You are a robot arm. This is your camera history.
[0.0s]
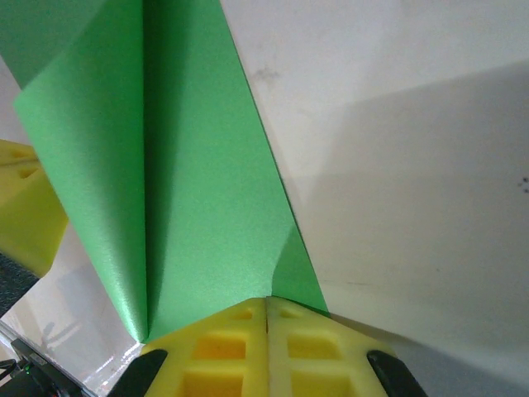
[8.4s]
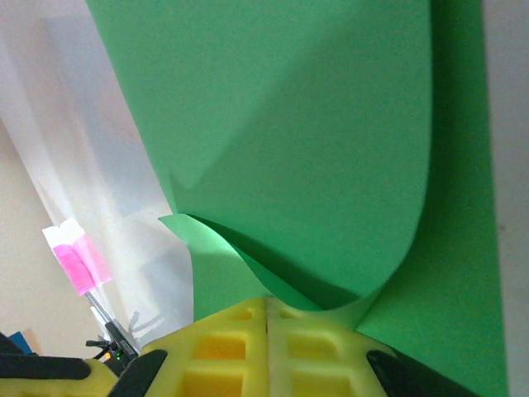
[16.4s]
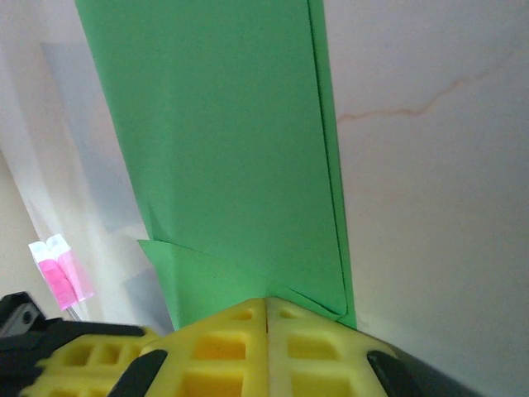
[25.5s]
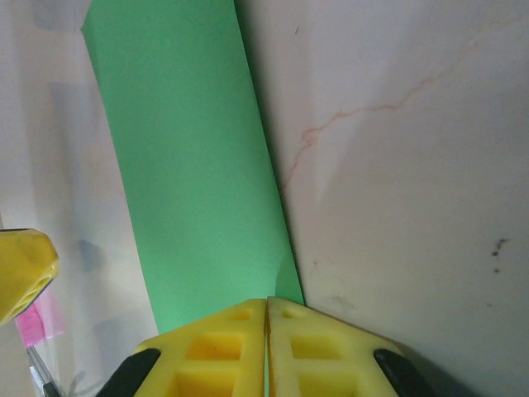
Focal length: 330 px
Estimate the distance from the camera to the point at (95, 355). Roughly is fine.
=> The estimated depth of the point at (95, 355) from the camera is 10in.
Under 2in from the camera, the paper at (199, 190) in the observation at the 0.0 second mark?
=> No
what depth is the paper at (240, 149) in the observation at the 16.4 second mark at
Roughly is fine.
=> The camera is separated from the paper at (240, 149) in the observation at the 16.4 second mark by 3in.
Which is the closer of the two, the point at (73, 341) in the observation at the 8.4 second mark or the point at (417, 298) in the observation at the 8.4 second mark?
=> Between the point at (73, 341) in the observation at the 8.4 second mark and the point at (417, 298) in the observation at the 8.4 second mark, the one that comes first in depth is the point at (417, 298) in the observation at the 8.4 second mark.
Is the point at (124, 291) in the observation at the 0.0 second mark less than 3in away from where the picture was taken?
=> No
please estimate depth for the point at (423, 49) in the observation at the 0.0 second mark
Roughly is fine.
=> The z-distance from the camera to the point at (423, 49) in the observation at the 0.0 second mark is 2in.
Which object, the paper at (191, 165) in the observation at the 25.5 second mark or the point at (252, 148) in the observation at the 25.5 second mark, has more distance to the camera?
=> Given the paper at (191, 165) in the observation at the 25.5 second mark and the point at (252, 148) in the observation at the 25.5 second mark, the farther one from the lens is the paper at (191, 165) in the observation at the 25.5 second mark.
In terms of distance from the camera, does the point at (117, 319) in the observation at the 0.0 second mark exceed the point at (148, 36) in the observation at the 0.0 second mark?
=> Yes
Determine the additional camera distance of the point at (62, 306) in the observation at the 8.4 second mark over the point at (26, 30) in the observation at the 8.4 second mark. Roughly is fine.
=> Measured from the camera, the point at (62, 306) in the observation at the 8.4 second mark sits behind the point at (26, 30) in the observation at the 8.4 second mark by 19in.
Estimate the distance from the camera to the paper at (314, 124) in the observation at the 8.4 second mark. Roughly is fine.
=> The paper at (314, 124) in the observation at the 8.4 second mark is at a depth of 2in.
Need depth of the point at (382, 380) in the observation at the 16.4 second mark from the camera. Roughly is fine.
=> The estimated depth of the point at (382, 380) in the observation at the 16.4 second mark from the camera is 2in.
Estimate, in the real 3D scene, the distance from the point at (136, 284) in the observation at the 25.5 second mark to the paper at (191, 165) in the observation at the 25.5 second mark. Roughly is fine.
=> The estimated distance from the paper at (191, 165) in the observation at the 25.5 second mark to the point at (136, 284) in the observation at the 25.5 second mark is 4in.
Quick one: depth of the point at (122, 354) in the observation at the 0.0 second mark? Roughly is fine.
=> Along the camera's viewing axis, the point at (122, 354) in the observation at the 0.0 second mark is 8in out.
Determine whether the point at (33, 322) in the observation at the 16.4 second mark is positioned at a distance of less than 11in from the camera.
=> Yes
